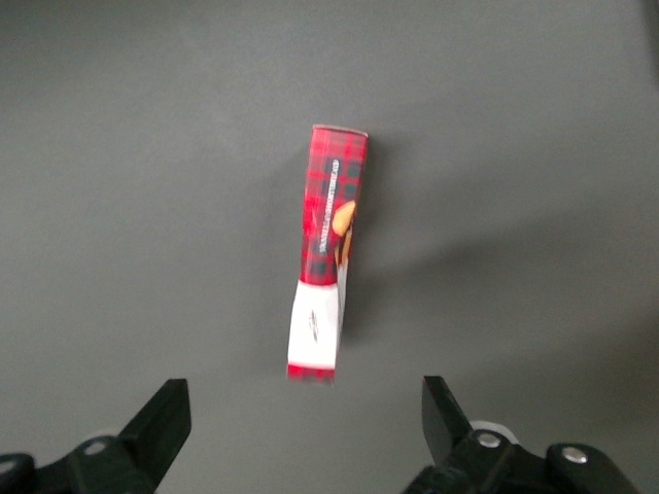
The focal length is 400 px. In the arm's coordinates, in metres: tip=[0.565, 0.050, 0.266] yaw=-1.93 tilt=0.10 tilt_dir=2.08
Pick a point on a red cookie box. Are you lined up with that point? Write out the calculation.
Red cookie box: pixel (327, 252)
Where the gripper would land: (328, 273)
Error right in the image ≈ 0.000 m
Error up in the image ≈ 0.016 m
Image right, in the arm's axes = (cos(yaw), sin(yaw)) = (cos(-1.93), sin(-1.93)) = (-0.352, -0.936)
Image up, in the arm's axes = (-sin(yaw), cos(yaw)) = (0.936, -0.352)
Move = error right × image right + error up × image up = 0.000 × (-0.352, -0.936) + 0.016 × (0.936, -0.352) = (0.015, -0.006) m
Target = tip + move = (0.565, 0.050) + (0.015, -0.006) = (0.580, 0.044) m
Distance to move = √(0.015² + (-0.006)²) = 0.016 m
Lined up (within 0.02 m)? 0.016 < 0.02, so yes
